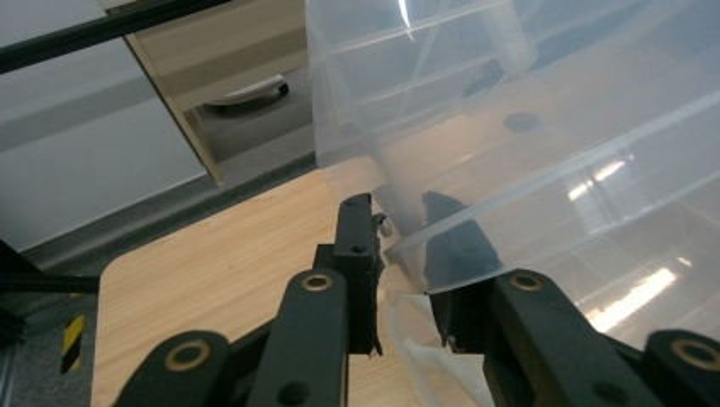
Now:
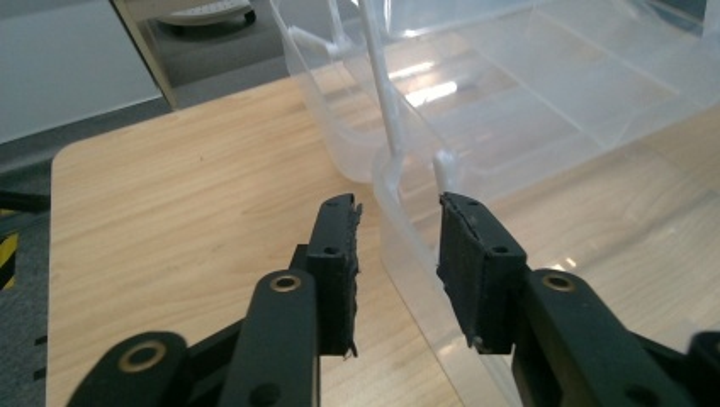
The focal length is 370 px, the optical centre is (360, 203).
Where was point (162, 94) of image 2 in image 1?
[207, 171]
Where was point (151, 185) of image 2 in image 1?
[185, 298]
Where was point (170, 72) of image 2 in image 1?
[214, 148]
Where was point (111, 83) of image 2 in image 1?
[162, 167]
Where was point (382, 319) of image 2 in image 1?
out of view
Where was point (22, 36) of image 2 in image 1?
[91, 138]
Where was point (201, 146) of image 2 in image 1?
[230, 253]
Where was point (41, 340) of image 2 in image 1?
out of view
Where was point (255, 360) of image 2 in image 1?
on the gripper
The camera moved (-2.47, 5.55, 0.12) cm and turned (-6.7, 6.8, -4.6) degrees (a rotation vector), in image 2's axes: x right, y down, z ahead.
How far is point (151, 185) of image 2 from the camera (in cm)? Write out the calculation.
Match in image 1: (185, 298)
Lens distortion: small
Without the rotation = (185, 298) rotated by (6.7, -6.8, 4.6) degrees = (127, 241)
Shift in y = 241 - 185 = 56 px
Pixels from centre = 241 - 203 = 38 px
Depth = (focal length * move down - pixels from centre * move ahead) / shift = (370 * 5.55 - 38 * 0.12) / 56 = (2053.5 - 4.56) / 56 = 2048.94 / 56 = 36.6 cm
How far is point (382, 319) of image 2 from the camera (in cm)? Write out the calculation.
Match in image 1: out of view, so can't triangulate
Depth ~ 27.3 cm
